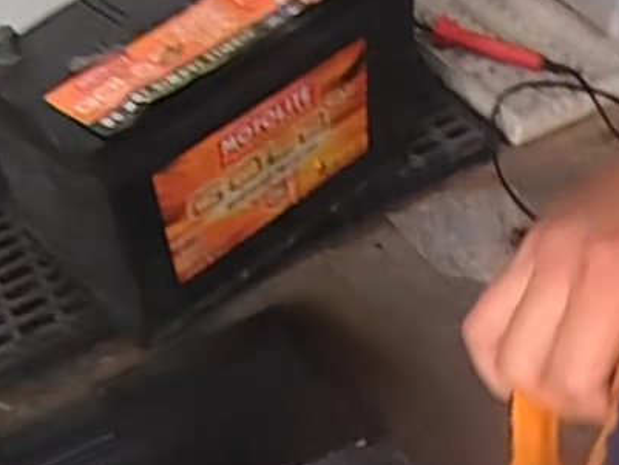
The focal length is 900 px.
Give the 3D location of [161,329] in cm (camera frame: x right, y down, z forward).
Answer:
(-11.1, 7.3, 67.2)

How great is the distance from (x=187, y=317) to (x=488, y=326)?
343 millimetres

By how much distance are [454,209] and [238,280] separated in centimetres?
20.6

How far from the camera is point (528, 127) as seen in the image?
836mm

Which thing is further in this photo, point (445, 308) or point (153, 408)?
point (445, 308)

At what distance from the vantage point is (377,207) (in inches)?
30.73

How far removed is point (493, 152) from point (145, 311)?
36.3 centimetres

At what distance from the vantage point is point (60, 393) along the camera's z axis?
0.698 m

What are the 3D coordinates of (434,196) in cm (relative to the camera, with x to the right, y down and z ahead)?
(10.9, -3.1, 79.7)

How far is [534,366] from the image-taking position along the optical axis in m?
0.358

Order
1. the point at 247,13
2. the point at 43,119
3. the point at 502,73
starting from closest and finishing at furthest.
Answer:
the point at 43,119 < the point at 247,13 < the point at 502,73

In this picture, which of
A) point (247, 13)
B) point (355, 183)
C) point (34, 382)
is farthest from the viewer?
point (355, 183)

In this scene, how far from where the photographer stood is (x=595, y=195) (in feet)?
1.176

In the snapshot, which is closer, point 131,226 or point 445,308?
point 131,226

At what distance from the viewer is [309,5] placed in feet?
2.073

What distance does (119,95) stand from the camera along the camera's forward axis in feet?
1.857

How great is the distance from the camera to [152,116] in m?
0.559

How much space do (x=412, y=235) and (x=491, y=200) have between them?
7.8cm

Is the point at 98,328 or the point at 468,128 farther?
the point at 468,128

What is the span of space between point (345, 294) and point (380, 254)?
0.053m

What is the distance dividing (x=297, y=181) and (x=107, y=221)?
17.6 cm

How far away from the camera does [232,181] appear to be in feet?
2.107

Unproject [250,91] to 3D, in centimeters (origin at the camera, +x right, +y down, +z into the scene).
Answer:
(-4.0, -9.6, 61.3)
